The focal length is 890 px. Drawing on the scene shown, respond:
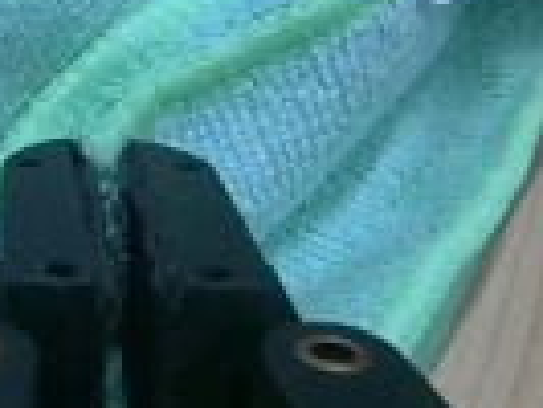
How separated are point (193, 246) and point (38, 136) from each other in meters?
0.03

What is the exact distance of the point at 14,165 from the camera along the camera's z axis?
0.09 meters

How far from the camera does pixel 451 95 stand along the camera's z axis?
0.15m

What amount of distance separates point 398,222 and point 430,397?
2.36 inches

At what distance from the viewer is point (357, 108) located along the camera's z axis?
0.12 metres

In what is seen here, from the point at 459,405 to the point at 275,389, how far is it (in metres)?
0.07

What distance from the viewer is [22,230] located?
81mm

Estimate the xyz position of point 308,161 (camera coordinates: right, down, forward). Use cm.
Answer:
(0.4, -0.5, 11.7)

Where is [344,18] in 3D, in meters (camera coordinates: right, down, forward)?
(0.009, -0.024, 0.122)

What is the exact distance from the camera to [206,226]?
0.283ft

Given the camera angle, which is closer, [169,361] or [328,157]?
[169,361]

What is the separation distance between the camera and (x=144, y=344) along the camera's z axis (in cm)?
8.6

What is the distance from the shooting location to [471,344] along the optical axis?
13.5cm

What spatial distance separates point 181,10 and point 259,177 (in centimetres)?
2.3

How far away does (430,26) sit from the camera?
0.447 feet

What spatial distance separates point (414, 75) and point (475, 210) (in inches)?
0.83

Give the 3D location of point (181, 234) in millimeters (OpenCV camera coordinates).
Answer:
(-9, 3, 84)

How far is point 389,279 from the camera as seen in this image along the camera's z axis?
0.398 feet

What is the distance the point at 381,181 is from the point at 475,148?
22 millimetres
